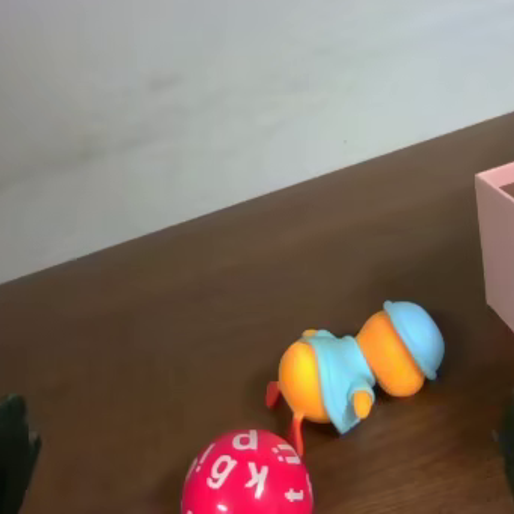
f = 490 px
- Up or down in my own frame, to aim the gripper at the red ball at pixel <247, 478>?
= down
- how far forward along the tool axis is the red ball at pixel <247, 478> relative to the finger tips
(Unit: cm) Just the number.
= 7
